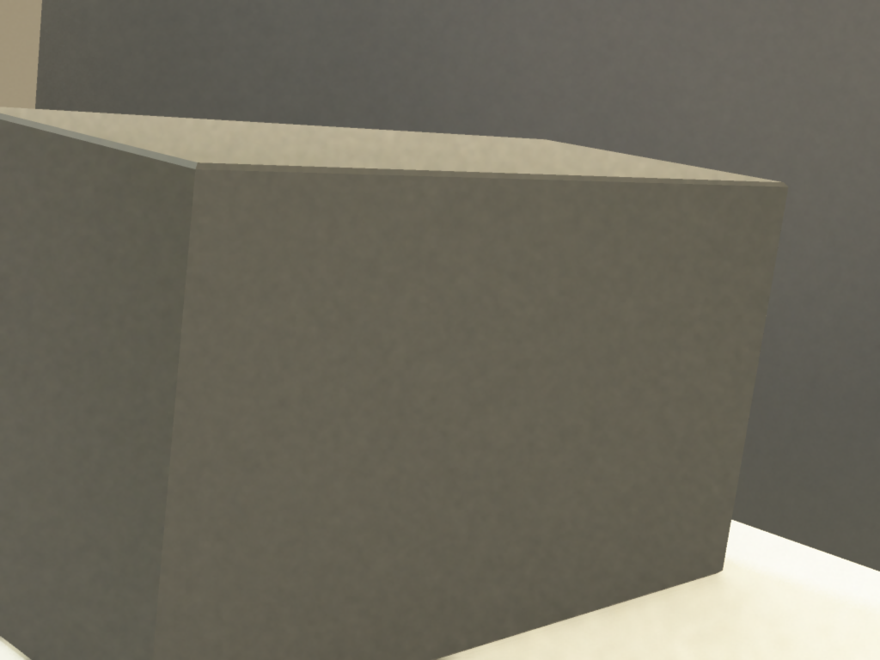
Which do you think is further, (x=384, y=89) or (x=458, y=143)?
(x=384, y=89)

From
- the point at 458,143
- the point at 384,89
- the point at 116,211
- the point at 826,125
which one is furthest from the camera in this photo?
the point at 384,89

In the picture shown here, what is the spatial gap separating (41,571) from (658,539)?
0.123 meters

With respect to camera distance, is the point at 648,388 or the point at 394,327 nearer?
the point at 394,327

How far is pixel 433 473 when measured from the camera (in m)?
0.232

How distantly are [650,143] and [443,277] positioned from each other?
337 millimetres

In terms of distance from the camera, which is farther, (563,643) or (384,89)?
(384,89)

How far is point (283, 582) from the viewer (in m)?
0.214

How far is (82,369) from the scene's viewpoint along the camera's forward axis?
0.209 m

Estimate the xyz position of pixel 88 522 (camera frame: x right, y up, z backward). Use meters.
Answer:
(-0.052, -0.028, -0.210)

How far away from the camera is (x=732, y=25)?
0.518 meters

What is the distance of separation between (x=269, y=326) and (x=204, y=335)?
1.1cm

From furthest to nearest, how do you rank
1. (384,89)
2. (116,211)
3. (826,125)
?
1. (384,89)
2. (826,125)
3. (116,211)

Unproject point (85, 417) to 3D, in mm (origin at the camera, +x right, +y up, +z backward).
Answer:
(-52, -13, -209)

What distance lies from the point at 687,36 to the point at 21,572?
1.228ft

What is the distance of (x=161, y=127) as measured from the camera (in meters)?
0.234

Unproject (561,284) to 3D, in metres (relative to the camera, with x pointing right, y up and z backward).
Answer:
(0.021, 0.008, -0.244)

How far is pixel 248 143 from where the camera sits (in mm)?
224

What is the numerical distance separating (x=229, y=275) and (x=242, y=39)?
0.522 metres

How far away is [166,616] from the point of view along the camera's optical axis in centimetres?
20.0

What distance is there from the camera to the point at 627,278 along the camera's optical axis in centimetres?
25.7

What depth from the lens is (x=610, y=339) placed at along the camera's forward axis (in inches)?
10.15

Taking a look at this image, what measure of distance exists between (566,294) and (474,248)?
26 millimetres
